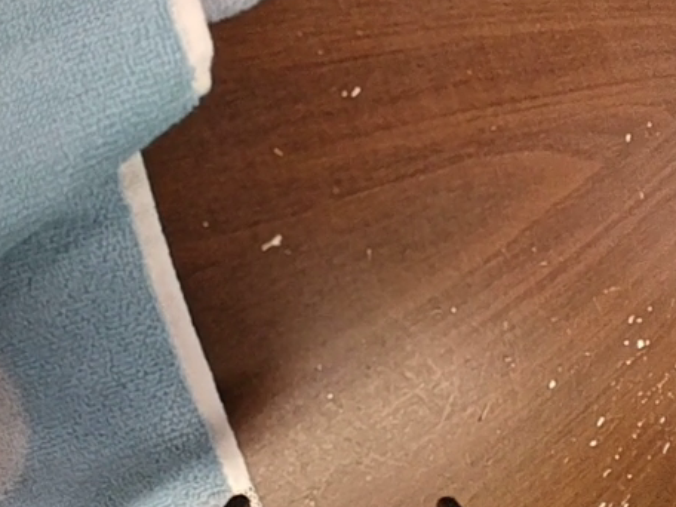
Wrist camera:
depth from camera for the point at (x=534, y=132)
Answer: 6.4 inches.
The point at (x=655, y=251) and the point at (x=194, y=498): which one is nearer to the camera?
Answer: The point at (x=194, y=498).
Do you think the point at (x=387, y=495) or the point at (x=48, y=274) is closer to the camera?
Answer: The point at (x=48, y=274).
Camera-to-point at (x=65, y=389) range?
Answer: 4.1 inches.
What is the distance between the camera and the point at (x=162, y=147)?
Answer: 4.5 inches.
